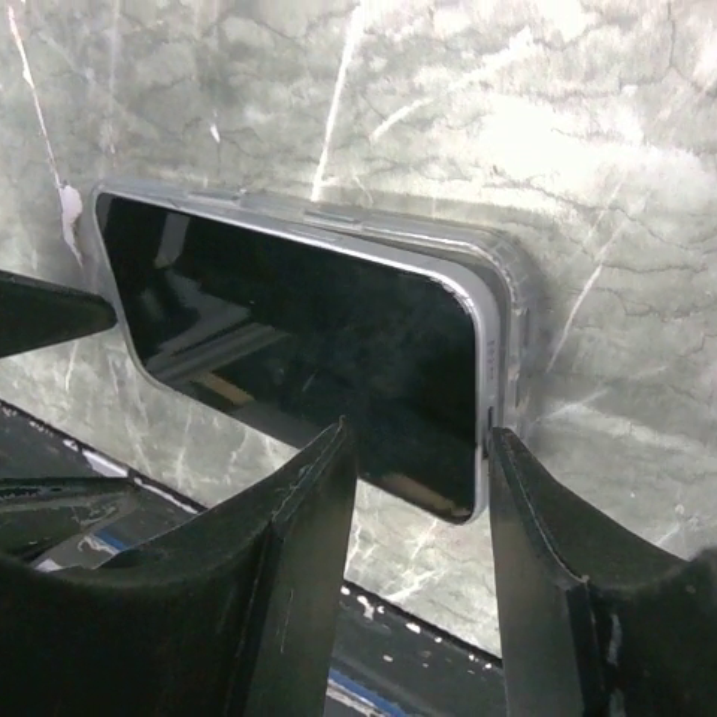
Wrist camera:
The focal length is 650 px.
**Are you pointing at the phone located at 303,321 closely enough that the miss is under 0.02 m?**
No.

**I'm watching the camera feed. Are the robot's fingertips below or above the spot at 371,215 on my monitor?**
Below.

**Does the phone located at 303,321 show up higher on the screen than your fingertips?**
Yes.

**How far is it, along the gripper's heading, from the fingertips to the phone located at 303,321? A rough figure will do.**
4 cm forward.

